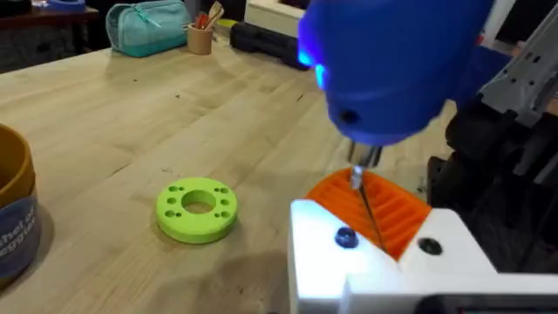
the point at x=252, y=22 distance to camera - 868 millimeters.
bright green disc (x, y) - x=198, y=208
